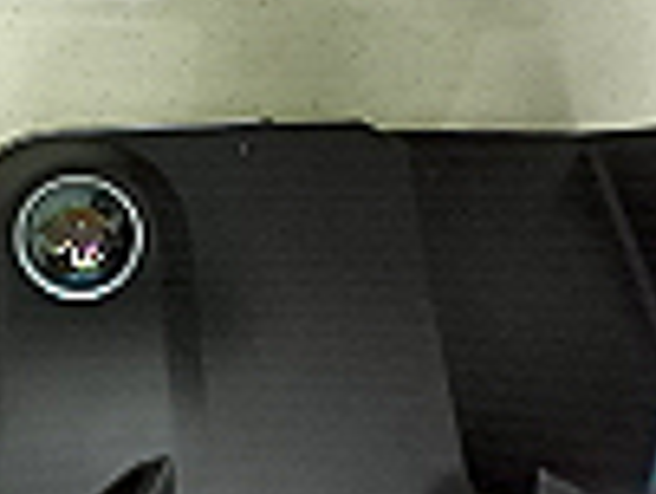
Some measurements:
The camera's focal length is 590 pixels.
Can you tell how far the spot at pixel (561,146) is from the camera (meters)?
=> 0.437
How far away does the spot at pixel (633,139) sit from the point where this was shot (meters)?
=> 0.422
Checking: how far is the spot at pixel (276,321) from my camera right now (meters)?
=> 0.278
Camera distance of the spot at pixel (652,9) (meters)?
=> 0.837
Which has the larger depth value, the spot at pixel (126,490) or the spot at pixel (581,94)?
=> spot at pixel (581,94)
